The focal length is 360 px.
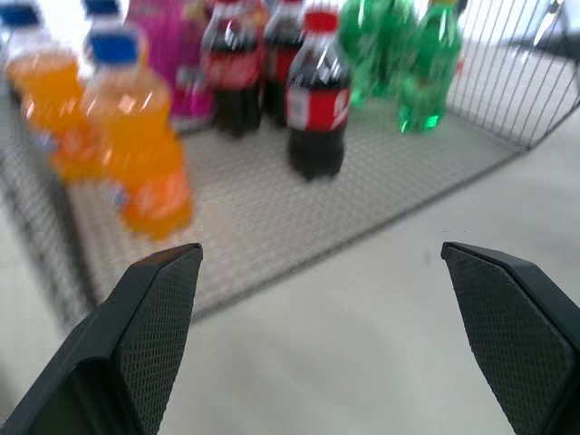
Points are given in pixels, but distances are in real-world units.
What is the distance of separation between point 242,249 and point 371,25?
12.53 inches

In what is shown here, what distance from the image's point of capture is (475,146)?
428 mm

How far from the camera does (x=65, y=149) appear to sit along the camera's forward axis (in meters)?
0.327

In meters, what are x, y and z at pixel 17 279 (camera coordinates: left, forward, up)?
(0.209, 0.269, -0.045)

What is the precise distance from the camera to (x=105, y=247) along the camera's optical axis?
29.6 cm

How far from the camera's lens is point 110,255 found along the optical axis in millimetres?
290

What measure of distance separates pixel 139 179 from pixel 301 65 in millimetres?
164

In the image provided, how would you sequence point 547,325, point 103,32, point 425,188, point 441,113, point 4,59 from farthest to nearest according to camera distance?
point 441,113 → point 425,188 → point 4,59 → point 103,32 → point 547,325

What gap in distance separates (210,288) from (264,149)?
20.2 cm

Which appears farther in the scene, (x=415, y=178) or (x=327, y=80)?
(x=415, y=178)

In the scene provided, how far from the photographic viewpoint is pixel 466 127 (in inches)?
18.29

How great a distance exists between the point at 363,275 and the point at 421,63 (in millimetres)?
262

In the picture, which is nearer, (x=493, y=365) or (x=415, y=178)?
(x=493, y=365)

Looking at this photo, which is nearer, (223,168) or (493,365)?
(493,365)

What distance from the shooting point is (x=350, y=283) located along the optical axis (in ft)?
0.885

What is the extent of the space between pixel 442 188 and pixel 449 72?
14.0cm

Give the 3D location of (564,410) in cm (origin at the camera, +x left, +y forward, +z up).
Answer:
(-4.8, 6.1, -3.3)

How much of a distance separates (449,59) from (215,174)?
0.933ft

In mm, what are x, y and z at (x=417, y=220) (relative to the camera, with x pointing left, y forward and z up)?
(-115, 323, 0)

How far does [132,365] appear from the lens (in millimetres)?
61

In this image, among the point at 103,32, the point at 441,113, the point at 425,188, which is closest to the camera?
the point at 103,32

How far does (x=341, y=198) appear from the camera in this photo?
34.9cm

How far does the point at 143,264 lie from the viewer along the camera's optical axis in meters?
0.081
